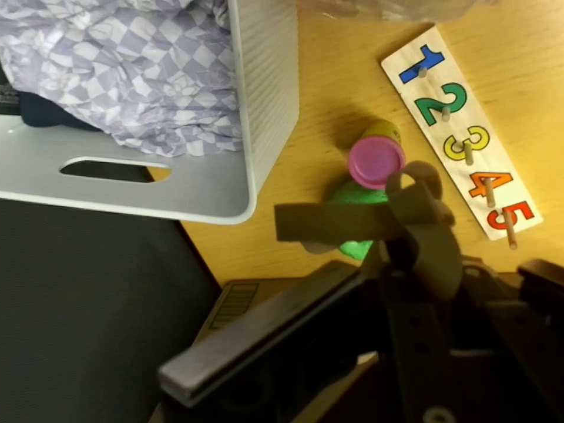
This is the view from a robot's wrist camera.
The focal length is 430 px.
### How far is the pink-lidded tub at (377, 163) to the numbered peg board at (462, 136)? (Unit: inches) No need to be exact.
About 3 inches.

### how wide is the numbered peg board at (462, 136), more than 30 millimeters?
Yes.

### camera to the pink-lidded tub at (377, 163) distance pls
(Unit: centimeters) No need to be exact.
About 38 centimeters.

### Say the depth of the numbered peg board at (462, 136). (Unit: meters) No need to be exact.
About 0.40 meters.

